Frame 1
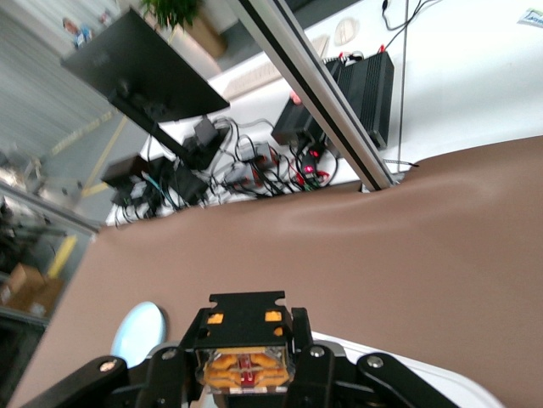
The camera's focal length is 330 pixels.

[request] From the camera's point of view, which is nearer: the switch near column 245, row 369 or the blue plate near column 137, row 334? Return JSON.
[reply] {"answer": "switch"}
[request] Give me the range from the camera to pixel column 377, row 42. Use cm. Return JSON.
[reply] {"answer_cm": 85.0}
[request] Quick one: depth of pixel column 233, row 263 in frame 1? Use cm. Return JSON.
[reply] {"answer_cm": 75.0}
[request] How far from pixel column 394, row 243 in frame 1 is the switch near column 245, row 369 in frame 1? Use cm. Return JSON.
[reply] {"answer_cm": 47.1}
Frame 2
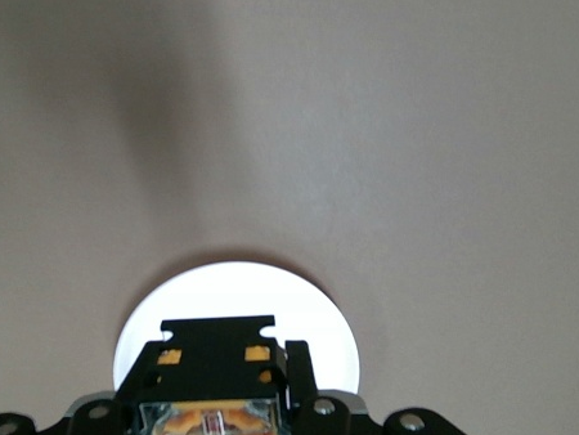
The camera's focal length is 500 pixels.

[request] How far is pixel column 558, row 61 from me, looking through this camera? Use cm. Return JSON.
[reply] {"answer_cm": 35.6}
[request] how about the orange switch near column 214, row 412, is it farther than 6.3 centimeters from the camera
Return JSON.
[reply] {"answer": true}
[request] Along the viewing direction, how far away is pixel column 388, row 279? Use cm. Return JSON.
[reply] {"answer_cm": 38.8}
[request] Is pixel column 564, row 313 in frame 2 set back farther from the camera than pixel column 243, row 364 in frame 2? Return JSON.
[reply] {"answer": true}
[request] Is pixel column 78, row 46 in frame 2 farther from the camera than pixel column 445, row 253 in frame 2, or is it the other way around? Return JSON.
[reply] {"answer": "pixel column 445, row 253 in frame 2"}
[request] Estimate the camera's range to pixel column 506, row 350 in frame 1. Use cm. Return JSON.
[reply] {"answer_cm": 39.3}
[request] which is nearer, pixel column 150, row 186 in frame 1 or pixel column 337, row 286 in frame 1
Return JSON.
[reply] {"answer": "pixel column 337, row 286 in frame 1"}
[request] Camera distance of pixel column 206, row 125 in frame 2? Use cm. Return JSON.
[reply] {"answer_cm": 34.4}
